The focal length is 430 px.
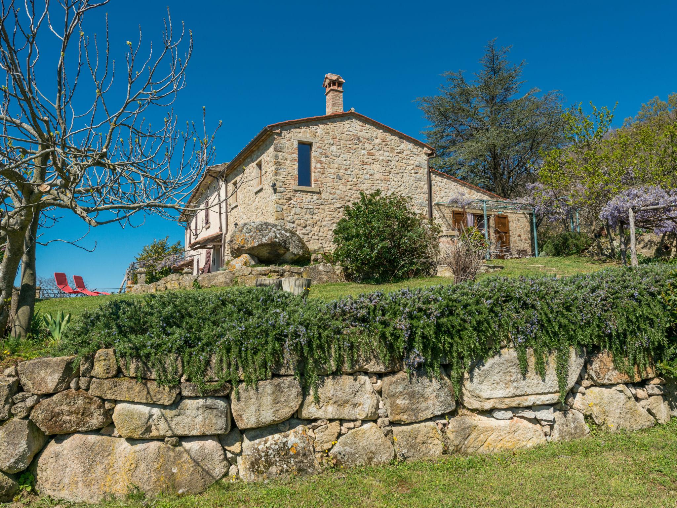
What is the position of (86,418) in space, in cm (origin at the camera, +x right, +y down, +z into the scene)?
(-215, 140, 365)

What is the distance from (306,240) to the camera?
1389 cm

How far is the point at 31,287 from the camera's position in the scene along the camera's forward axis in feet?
17.5

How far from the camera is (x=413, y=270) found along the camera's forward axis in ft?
41.0

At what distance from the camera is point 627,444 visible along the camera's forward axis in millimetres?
4262

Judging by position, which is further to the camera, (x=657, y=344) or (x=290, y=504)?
(x=657, y=344)

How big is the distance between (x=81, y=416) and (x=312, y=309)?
217 cm

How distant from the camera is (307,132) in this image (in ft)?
46.6

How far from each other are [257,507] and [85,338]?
2.08 meters

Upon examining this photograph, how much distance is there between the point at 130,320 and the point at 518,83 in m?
23.9

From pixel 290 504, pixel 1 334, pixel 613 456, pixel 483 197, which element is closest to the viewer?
pixel 290 504

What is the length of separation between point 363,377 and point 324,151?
11368 millimetres

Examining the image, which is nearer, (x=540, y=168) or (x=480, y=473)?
(x=480, y=473)

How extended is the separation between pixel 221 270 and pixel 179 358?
9952 mm

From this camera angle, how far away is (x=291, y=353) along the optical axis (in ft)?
12.6

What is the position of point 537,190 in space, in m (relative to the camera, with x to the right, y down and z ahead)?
(8.01, -2.57, 17.34)

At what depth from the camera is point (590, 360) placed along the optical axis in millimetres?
4605

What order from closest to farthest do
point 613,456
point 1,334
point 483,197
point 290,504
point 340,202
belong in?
1. point 290,504
2. point 613,456
3. point 1,334
4. point 340,202
5. point 483,197

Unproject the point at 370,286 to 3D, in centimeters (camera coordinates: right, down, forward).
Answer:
(80, 83, 1088)

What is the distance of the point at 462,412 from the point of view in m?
4.29

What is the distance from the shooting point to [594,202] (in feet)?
48.7

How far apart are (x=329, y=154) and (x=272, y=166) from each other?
2068 millimetres

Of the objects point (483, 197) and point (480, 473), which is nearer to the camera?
point (480, 473)
